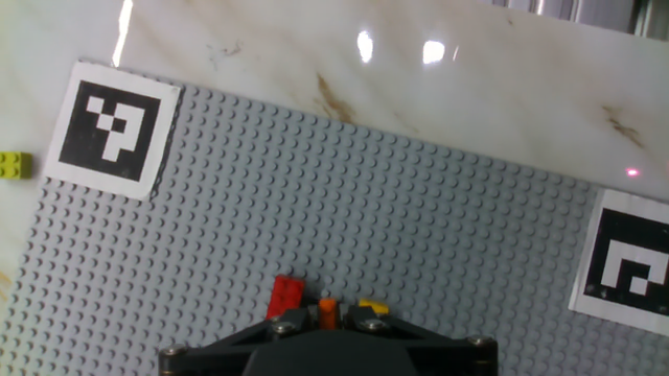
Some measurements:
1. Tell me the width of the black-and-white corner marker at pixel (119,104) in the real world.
6.6cm
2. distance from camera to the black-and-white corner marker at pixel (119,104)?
28.0cm
